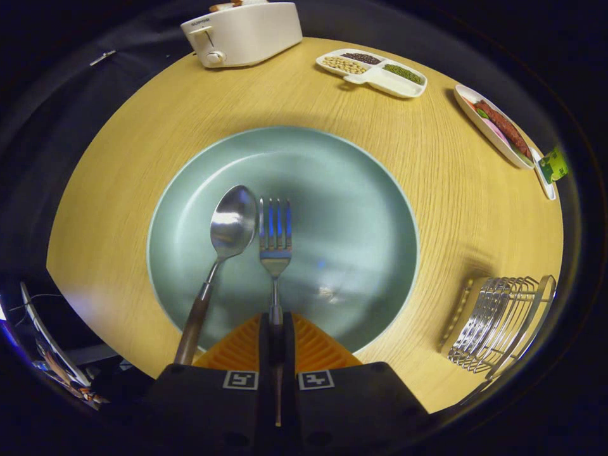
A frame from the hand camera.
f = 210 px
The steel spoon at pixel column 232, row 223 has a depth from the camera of 5.9 inches.
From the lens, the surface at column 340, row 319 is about 5.5 inches away.
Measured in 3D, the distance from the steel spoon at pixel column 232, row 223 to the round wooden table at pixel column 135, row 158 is 7.3 inches.
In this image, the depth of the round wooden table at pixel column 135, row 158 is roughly 7.2 inches.
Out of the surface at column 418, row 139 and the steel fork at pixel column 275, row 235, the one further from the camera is the surface at column 418, row 139.
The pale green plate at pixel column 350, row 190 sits 6.3 inches from the camera.
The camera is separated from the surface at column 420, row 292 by 5.9 inches.
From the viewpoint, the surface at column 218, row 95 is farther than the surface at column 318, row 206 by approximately 1.9 inches.
